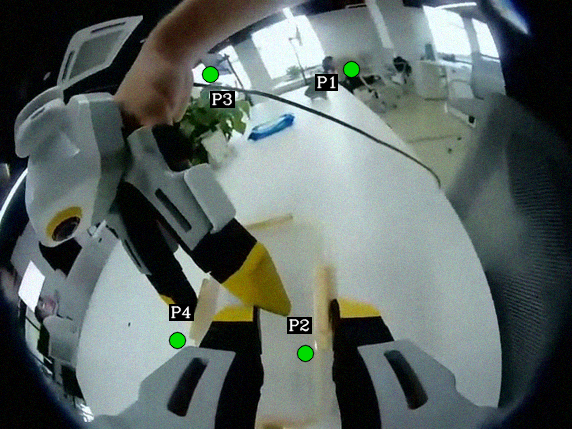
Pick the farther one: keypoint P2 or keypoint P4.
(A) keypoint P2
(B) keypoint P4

(B) keypoint P4

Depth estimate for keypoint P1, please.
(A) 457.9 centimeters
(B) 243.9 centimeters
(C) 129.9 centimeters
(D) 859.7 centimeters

(B) 243.9 centimeters

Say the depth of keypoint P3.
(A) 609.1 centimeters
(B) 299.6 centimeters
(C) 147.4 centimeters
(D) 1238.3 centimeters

(C) 147.4 centimeters

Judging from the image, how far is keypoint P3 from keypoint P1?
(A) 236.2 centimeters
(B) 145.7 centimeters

(A) 236.2 centimeters

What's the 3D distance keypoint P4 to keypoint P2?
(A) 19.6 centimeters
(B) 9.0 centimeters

(A) 19.6 centimeters

